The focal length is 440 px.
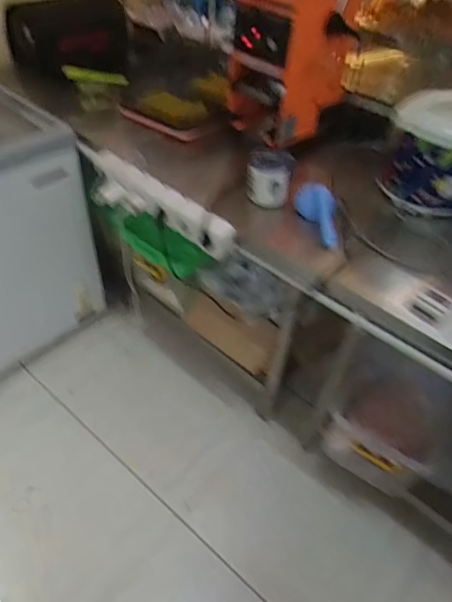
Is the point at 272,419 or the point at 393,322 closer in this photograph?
the point at 393,322

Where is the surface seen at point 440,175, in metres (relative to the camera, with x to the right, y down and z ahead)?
(0.533, -0.314, 1.099)

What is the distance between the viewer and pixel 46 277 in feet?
4.97

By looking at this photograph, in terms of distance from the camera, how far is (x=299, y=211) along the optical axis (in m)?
1.05

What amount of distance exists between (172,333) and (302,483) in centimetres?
70.8

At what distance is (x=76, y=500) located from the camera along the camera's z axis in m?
1.32

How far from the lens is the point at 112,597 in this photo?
1.19m

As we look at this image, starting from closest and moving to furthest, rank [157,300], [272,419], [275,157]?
1. [275,157]
2. [272,419]
3. [157,300]

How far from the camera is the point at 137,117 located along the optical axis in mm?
1429

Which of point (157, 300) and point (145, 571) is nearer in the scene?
point (145, 571)

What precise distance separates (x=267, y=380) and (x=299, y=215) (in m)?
0.60

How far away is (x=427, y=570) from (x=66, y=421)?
1169 millimetres

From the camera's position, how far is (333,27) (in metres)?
1.21

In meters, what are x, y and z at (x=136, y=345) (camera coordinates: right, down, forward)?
(-0.348, 0.175, 1.715)

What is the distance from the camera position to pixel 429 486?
4.001ft

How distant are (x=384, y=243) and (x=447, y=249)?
22.1 centimetres

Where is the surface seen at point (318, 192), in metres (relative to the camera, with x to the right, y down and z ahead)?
(0.211, -0.246, 1.004)

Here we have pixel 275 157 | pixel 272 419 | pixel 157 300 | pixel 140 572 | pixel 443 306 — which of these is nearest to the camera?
pixel 443 306

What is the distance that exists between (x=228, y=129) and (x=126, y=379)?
993 millimetres

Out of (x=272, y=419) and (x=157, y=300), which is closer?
(x=272, y=419)

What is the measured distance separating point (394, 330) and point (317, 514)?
84.2 cm

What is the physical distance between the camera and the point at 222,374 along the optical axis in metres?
1.61

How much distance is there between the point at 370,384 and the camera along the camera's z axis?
4.195 feet
